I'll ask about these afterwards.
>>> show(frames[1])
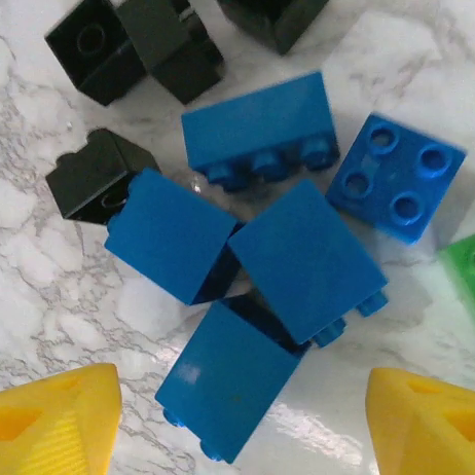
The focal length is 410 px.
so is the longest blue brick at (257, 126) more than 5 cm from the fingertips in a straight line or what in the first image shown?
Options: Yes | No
Yes
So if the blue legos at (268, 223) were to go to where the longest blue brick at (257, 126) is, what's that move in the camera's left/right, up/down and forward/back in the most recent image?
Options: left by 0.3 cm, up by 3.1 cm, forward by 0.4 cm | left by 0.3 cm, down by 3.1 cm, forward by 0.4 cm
left by 0.3 cm, up by 3.1 cm, forward by 0.4 cm
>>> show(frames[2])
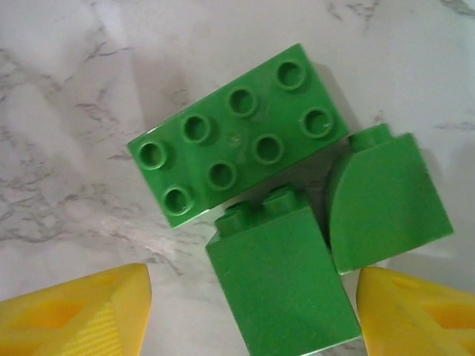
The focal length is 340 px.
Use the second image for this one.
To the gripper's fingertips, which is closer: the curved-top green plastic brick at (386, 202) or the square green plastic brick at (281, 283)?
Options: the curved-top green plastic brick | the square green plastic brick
the square green plastic brick
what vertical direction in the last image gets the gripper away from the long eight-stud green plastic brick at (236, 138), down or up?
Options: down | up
down
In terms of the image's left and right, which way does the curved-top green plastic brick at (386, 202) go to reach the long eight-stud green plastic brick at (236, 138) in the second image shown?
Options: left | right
left
